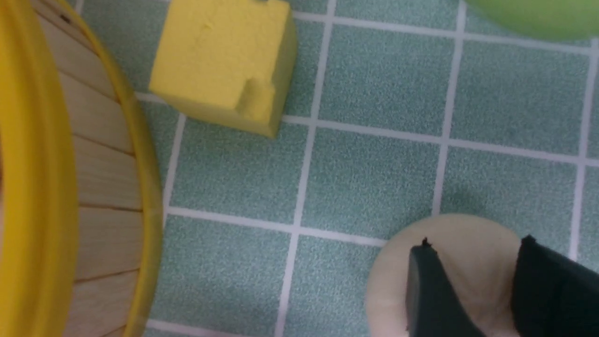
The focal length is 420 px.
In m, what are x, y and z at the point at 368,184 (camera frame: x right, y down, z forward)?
(0.021, 0.003, 0.149)

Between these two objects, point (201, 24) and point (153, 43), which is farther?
point (153, 43)

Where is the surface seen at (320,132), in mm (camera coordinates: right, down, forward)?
(4, -16, 155)

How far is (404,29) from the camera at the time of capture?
15.7cm

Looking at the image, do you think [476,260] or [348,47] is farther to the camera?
[348,47]

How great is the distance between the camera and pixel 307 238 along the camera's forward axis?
0.15 meters

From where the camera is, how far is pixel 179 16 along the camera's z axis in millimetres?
132

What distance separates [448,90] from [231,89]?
0.08 meters

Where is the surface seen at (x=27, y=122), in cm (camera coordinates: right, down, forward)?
(-6.7, -1.3, 10.2)

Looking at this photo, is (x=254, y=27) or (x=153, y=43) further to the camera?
(x=153, y=43)

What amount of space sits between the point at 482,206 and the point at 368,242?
4.0 centimetres

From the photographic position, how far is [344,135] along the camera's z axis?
0.495ft

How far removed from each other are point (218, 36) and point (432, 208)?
3.52 inches

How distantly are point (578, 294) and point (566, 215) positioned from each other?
64mm

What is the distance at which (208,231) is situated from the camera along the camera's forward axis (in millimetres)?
155

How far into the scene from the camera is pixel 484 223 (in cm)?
13.3

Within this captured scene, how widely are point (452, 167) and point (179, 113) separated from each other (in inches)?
3.99

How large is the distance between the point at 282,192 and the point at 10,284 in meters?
0.08

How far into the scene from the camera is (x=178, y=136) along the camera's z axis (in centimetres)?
16.0

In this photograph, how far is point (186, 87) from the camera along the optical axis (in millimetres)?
129

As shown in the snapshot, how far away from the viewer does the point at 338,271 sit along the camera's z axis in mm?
147
